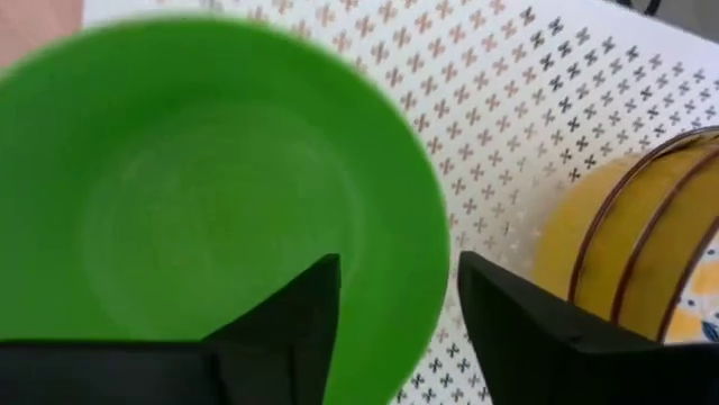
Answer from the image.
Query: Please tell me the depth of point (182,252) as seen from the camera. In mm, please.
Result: 131
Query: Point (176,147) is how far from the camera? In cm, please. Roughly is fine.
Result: 12
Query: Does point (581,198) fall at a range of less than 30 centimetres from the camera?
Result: Yes
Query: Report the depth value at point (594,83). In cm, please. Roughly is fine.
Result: 17
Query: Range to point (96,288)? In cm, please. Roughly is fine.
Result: 12
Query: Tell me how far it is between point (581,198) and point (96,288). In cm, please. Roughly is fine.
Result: 18
